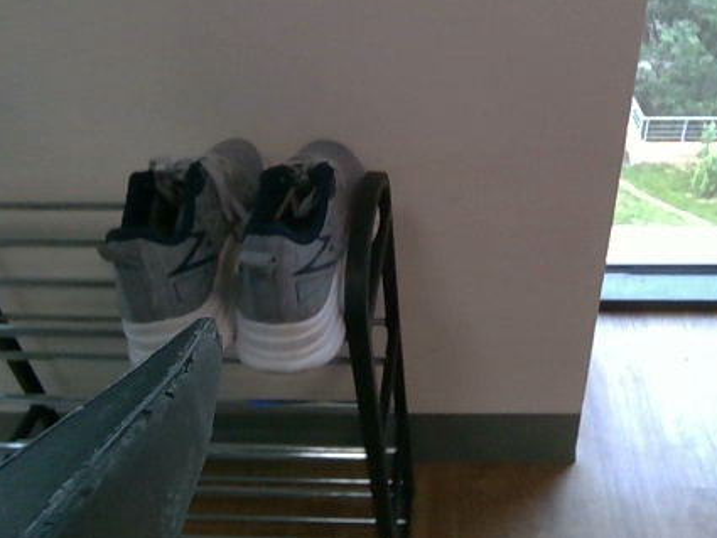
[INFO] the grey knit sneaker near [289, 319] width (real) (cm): 7.2
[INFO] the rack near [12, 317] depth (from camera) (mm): 709
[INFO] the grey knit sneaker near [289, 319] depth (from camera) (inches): 18.2
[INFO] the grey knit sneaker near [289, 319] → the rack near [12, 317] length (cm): 43.3
